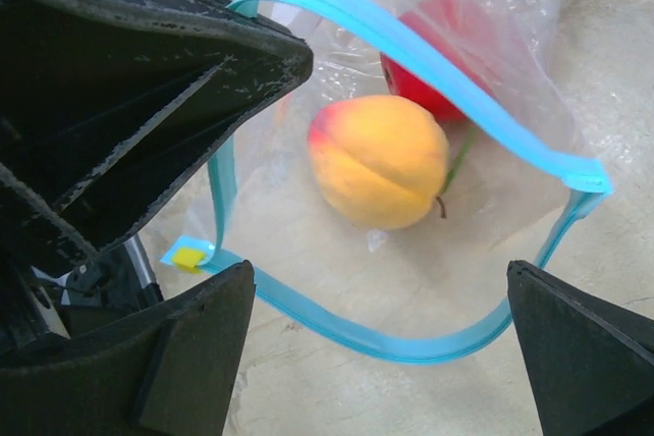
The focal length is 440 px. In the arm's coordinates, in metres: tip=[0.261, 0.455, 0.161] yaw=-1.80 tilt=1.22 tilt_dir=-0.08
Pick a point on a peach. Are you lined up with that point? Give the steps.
Peach: pixel (376, 140)
Spot straight below the gripper: (473, 319)
Offset right in the image: about -0.024 m
Offset up in the image: about 0.083 m
Image right, in the arm's axes = (cos(yaw), sin(yaw)) = (cos(-1.80), sin(-1.80)) = (-0.227, -0.974)
Image up, in the arm's axes = (-sin(yaw), cos(yaw)) = (0.974, -0.227)
Move = offset right * image right + offset up * image up = -0.024 * (-0.227, -0.974) + 0.083 * (0.974, -0.227) = (0.086, 0.005) m
New position = tip + move = (0.261, 0.455) + (0.086, 0.005) = (0.347, 0.460) m
Distance to move = sqrt(0.086^2 + 0.005^2) = 0.086 m
Lined up (within 0.02 m)? 0.086 >= 0.02, so no
